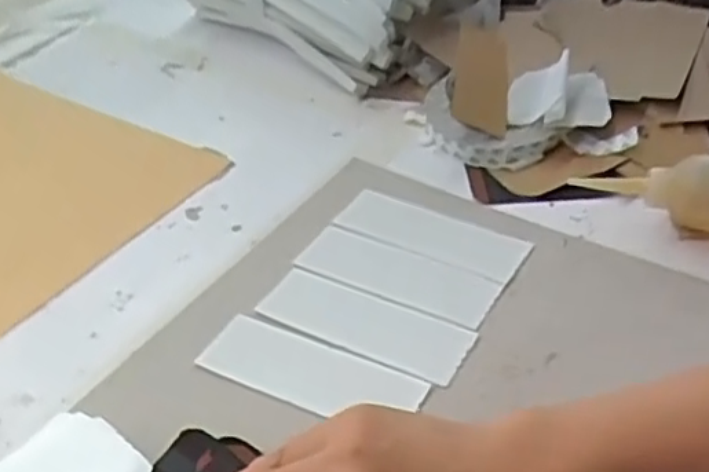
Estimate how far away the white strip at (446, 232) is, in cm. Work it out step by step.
Opposite edges: (348, 204), (521, 265)
Actual size ≈ 13.9 cm
Size in the image = √((521 − 348)² + (265 − 204)²) = 183 px
Focal length ≈ 800 px
Depth = focal length × actual size ÷ size in the image = 800 × 13.9 ÷ 183 = 60.8 cm
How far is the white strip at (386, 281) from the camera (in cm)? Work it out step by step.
Opposite edges: (311, 242), (489, 307)
Actual size ≈ 13.6 cm
Size in the image = √((489 − 311)² + (307 − 242)²) = 189 px
Depth = focal length × actual size ÷ size in the image = 800 × 13.6 ÷ 189 = 57.6 cm
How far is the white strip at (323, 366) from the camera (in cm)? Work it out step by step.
Opposite edges: (216, 336), (416, 410)
Actual size ≈ 13.7 cm
Size in the image = √((416 − 216)² + (410 − 336)²) = 213 px
Depth = focal length × actual size ÷ size in the image = 800 × 13.7 ÷ 213 = 51.5 cm
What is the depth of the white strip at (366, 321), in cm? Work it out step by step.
Opposite edges: (271, 290), (462, 361)
Actual size ≈ 13.8 cm
Size in the image = √((462 − 271)² + (361 − 290)²) = 204 px
Depth = focal length × actual size ÷ size in the image = 800 × 13.8 ÷ 204 = 54.1 cm
